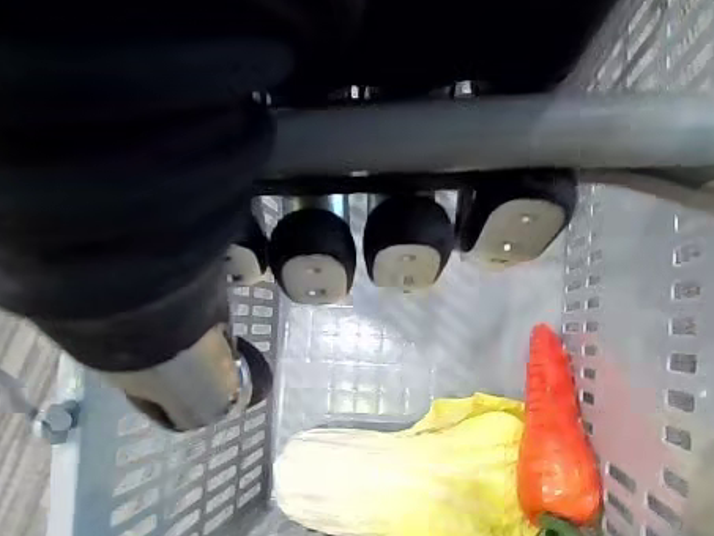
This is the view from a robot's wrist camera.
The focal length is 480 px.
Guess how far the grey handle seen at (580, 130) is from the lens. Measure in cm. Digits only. 6.8
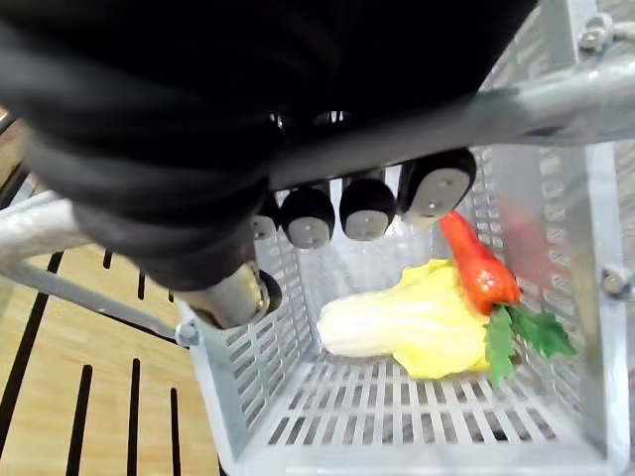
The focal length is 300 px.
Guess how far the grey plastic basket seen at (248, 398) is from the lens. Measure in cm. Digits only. 25.5
